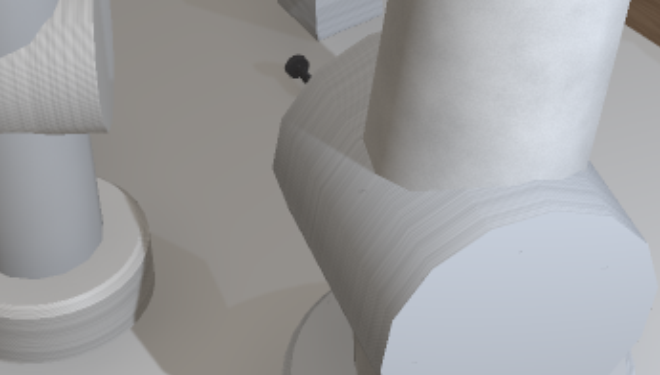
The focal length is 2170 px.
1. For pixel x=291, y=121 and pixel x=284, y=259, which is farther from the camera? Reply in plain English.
That would be pixel x=284, y=259.
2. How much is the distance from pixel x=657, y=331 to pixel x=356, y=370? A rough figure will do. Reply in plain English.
Roughly 145 millimeters.
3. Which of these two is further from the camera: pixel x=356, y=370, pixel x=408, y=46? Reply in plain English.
pixel x=356, y=370
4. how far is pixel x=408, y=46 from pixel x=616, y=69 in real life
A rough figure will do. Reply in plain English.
Roughly 343 millimeters in a straight line.
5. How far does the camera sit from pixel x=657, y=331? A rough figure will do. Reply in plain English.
Roughly 938 millimeters.
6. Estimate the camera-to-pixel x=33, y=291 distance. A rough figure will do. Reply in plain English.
About 921 millimeters.
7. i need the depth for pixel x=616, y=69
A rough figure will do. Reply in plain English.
1073 millimeters or so.
